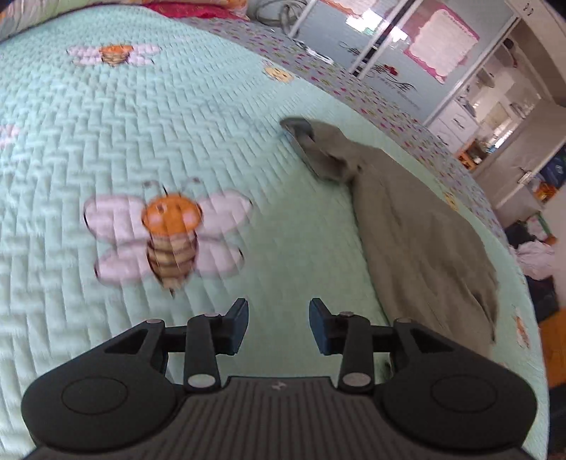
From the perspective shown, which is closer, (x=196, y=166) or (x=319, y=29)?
(x=196, y=166)

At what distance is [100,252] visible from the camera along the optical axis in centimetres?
15.8

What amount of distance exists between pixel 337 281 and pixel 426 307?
0.125 meters

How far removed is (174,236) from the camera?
19.7 cm

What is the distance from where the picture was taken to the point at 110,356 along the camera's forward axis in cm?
6.1

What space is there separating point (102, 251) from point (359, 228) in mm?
276

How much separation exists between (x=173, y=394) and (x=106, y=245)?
153 millimetres

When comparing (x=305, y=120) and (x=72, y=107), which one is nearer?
(x=72, y=107)

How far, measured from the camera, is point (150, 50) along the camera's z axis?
35.4cm

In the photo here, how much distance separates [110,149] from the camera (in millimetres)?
209

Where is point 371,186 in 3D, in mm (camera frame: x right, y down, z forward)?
(136, -78, 362)

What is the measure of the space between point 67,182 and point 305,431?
24.2 cm

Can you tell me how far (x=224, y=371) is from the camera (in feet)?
0.513

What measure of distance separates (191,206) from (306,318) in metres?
0.137

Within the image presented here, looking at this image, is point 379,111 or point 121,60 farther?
point 379,111

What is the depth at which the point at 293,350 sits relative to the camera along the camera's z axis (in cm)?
18.8

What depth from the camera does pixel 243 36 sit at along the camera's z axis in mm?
689

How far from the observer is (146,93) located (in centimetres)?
28.0

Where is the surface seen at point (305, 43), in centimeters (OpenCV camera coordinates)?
(22.5, -160.8, 170.5)

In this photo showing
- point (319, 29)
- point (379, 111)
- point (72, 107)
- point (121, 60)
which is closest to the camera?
point (72, 107)

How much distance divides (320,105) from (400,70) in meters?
1.778

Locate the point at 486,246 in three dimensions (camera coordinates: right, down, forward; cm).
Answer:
(64.0, 1.8, 62.2)

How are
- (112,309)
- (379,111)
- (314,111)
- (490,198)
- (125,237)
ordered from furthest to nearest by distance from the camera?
(490,198), (379,111), (314,111), (125,237), (112,309)
